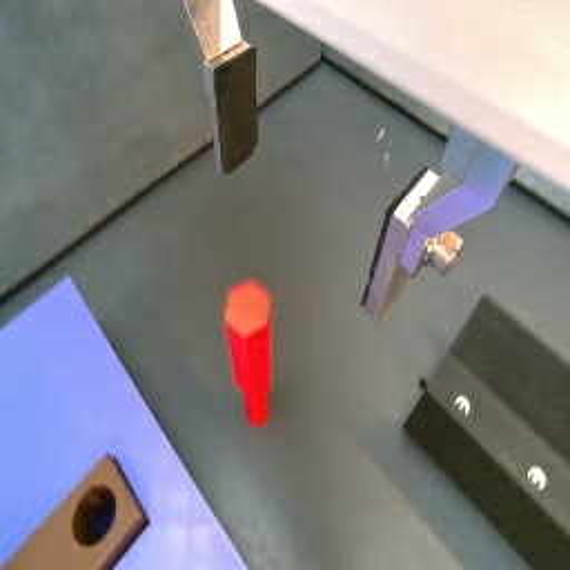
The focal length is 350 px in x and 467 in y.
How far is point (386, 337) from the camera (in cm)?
26.9
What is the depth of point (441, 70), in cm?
6.5
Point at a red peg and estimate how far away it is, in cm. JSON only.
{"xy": [248, 310], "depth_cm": 16.1}
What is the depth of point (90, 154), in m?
0.305
